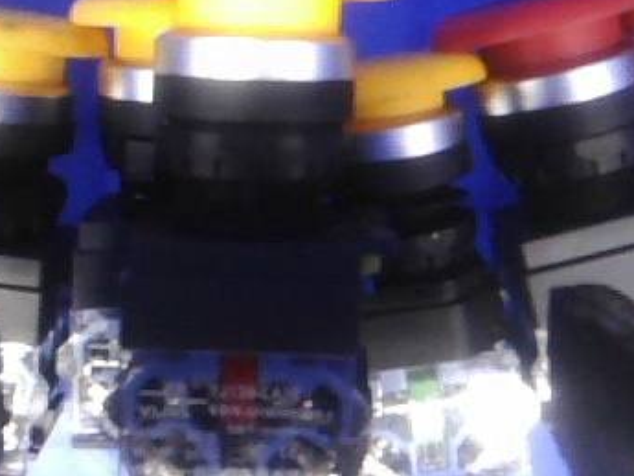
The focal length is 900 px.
> Pick the farther one: point 623,188 or point 197,254.
Point 623,188.
> Pick the farther one: point 250,421 or point 447,274.
Point 447,274.
> What's the 3D distance point 26,442 to point 43,252?
~3.3 centimetres.
